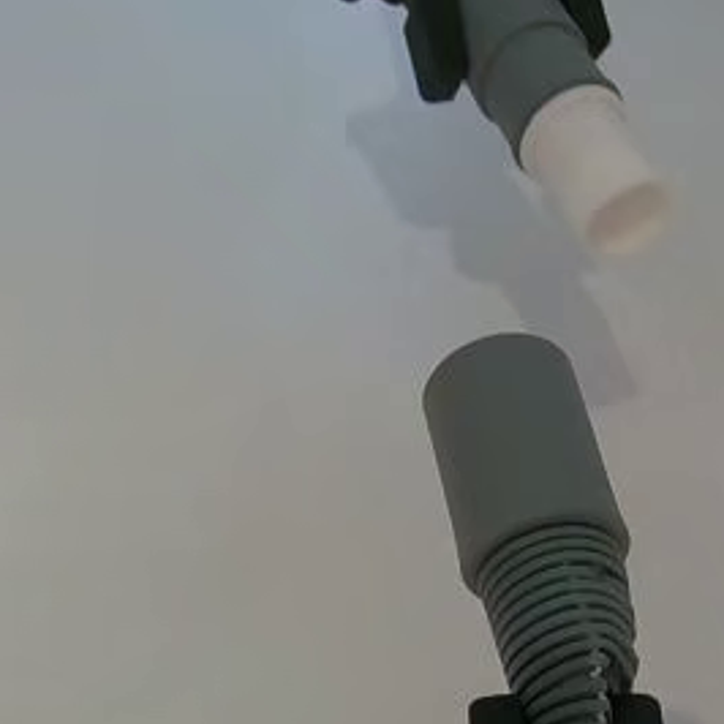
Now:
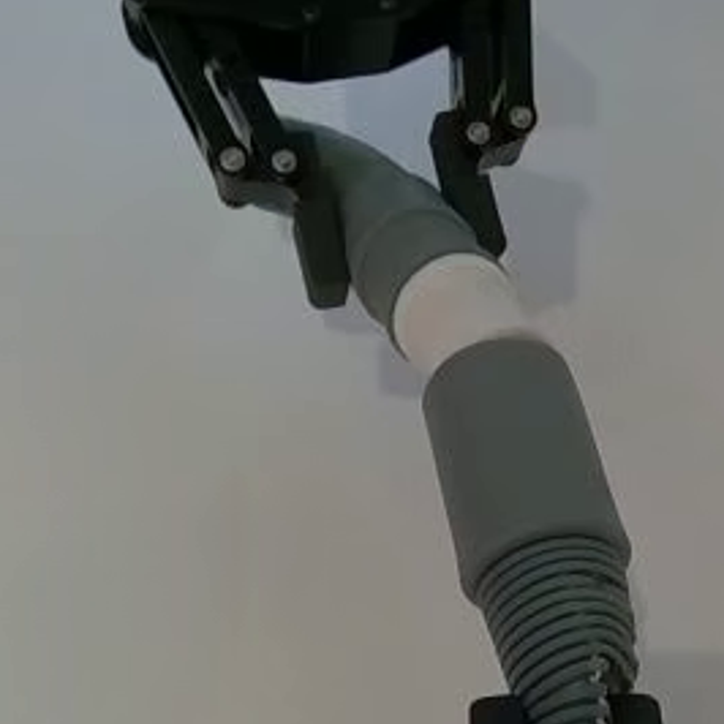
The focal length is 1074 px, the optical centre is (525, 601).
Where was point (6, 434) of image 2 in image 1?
[69, 354]
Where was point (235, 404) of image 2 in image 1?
[293, 354]
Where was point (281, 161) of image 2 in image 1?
moved
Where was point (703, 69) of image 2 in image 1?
out of view
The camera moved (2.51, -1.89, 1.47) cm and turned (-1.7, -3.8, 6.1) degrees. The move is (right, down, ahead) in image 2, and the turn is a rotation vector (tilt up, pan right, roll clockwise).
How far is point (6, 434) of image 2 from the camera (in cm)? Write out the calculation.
Same point in image 1: (69, 354)
Lens distortion: small
With the camera's turn undone = (69, 354) rotated by (1.7, 3.8, -6.1) degrees = (124, 373)
Shift in x = 124 − 6 = 118 px
Pixels from centre = 124 − 525 = -401 px
Depth = (focal length × move right − pixels from centre × move ahead) / shift = (1074 × 2.51 − (-401) × 1.47) / 118 = (2695.74 − (-589.47)) / 118 = 3285.21 / 118 = 27.8 cm
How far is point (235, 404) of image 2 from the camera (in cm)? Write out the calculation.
Same point in image 1: (293, 354)
Lens distortion: small
With the camera's turn undone = (293, 354) rotated by (1.7, 3.8, -6.1) degrees = (339, 346)
Shift in x = 339 − 235 = 104 px
Pixels from centre = 339 − 525 = -186 px
Depth = (focal length × move right − pixels from centre × move ahead) / shift = (1074 × 2.51 − (-186) × 1.47) / 104 = (2695.74 − (-273.42)) / 104 = 2969.16 / 104 = 28.5 cm
